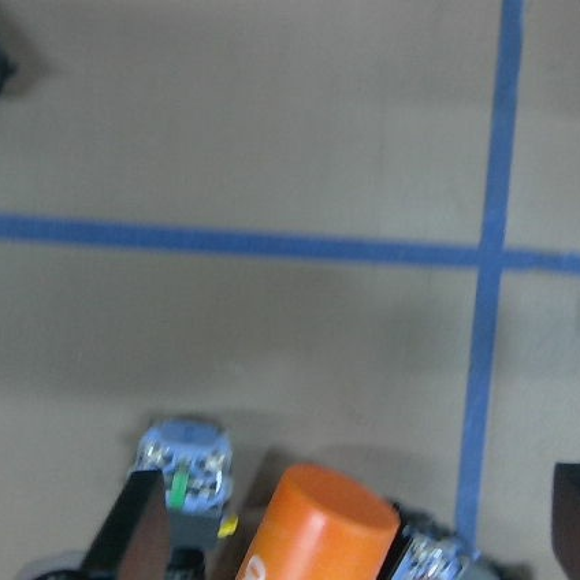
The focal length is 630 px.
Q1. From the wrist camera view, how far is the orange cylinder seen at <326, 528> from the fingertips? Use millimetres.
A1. About 64 mm.

